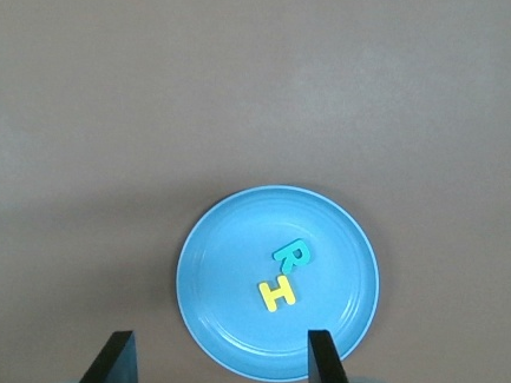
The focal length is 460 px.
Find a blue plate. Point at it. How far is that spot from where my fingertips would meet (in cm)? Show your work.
Where the fingertips would meet: pixel (221, 348), depth ≈ 16.4 cm
Blue plate: pixel (279, 265), depth ≈ 46.2 cm
Forward = object depth - fingertip depth = 46.2 - 16.4 = 29.8 cm
Right of the fingertips ≈ 3.9 cm
Down from the fingertips ≈ 2.5 cm
Distance = sqrt(forward^2 + right^2 + down^2) = sqrt(29.8^2 + 3.9^2 + 2.5^2) = 30.2 cm
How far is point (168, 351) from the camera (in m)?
0.481
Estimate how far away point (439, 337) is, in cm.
46.8
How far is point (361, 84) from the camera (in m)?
0.452
